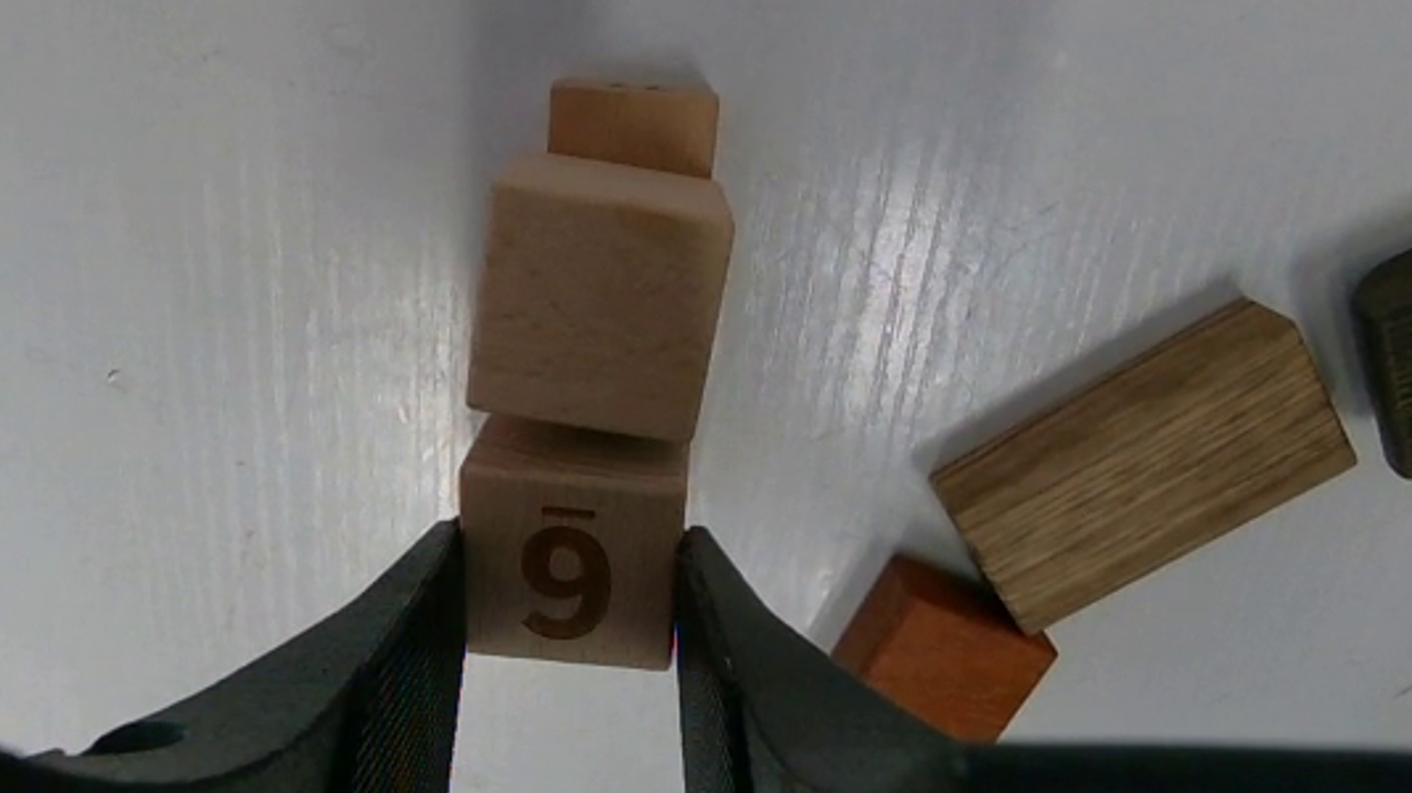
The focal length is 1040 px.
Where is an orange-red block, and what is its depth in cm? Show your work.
Pixel: (945, 646)
Edges: (864, 598), (1024, 702)
Apparent size = √((1024 − 864)² + (702 − 598)²) = 191 px
True size ≈ 3.3 cm
Distance = focal length × true size / apparent size = 1040 × 3.3 / 191 = 18.0 cm
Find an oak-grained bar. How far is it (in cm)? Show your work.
Pixel: (1140, 461)
Edges: (977, 557), (1317, 368)
Apparent size = √((1317 − 977)² + (557 − 368)²) = 389 px
True size ≈ 5.9 cm
Distance = focal length × true size / apparent size = 1040 × 5.9 / 389 = 15.8 cm
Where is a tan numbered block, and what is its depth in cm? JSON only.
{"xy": [572, 532], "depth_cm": 13.5}
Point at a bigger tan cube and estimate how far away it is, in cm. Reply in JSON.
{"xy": [598, 289], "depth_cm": 12.5}
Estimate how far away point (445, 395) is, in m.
0.18
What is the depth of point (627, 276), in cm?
12.4
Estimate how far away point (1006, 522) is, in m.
0.17
